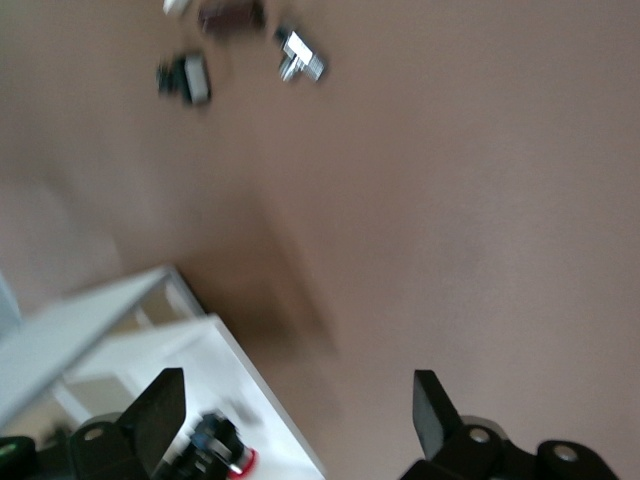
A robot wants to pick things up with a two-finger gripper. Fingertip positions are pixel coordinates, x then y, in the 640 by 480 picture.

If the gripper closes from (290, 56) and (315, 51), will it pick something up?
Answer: No

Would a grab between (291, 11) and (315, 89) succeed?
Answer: Yes

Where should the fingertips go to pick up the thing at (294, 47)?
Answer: [[274, 58], [333, 49]]

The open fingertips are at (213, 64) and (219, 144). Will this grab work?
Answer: No

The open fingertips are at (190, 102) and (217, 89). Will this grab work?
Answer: Yes

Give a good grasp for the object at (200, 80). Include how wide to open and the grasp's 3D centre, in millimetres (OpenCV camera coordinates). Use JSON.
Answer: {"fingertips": [[182, 32], [191, 116]], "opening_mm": 87, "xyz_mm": [-151, -186, 428]}

